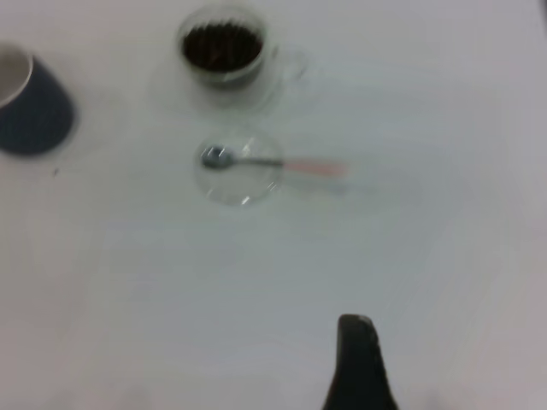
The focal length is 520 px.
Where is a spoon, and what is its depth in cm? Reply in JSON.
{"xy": [217, 157], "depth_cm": 51.4}
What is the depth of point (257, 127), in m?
0.526
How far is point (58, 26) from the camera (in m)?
0.580
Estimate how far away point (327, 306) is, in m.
0.455
